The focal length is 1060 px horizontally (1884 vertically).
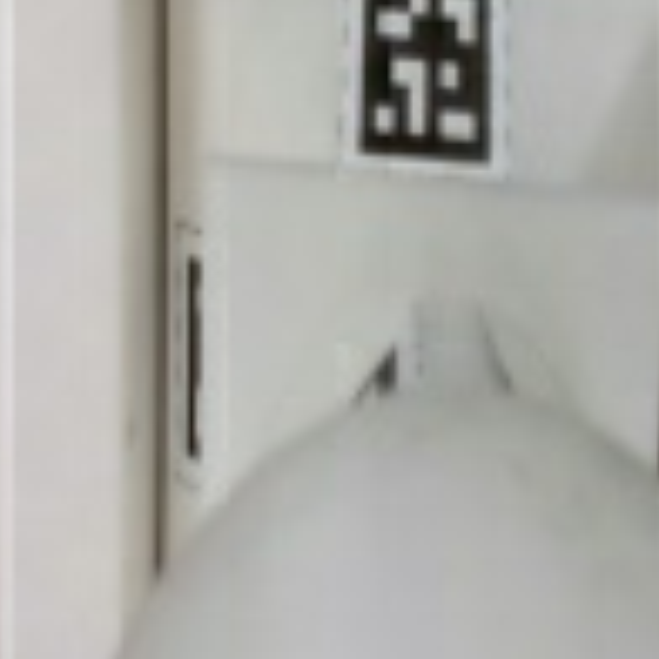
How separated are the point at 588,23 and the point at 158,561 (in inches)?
3.53

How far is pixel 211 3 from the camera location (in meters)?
0.178

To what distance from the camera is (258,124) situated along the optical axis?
0.576ft

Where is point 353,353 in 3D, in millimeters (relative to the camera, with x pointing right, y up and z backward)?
(3, -2, -130)

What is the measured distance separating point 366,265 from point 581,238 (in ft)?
0.085

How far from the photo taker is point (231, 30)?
0.177m

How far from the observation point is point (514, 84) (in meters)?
0.169

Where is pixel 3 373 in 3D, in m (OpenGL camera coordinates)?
(-0.051, -0.004, -0.168)

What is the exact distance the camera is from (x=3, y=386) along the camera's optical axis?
6.63 inches

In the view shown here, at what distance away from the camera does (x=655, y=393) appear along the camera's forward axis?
0.424 feet

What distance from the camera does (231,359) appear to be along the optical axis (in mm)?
130

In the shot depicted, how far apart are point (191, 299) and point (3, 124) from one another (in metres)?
0.036

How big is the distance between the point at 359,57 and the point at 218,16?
0.081 feet

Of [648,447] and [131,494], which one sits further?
[131,494]

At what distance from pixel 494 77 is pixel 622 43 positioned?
21mm

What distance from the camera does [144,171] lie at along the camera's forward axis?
17.3 centimetres

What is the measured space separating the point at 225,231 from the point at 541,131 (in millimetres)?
61

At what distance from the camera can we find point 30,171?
0.165m

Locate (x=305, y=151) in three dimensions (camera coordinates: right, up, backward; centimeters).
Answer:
(-0.4, 1.6, -17.2)

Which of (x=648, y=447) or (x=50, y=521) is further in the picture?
(x=50, y=521)
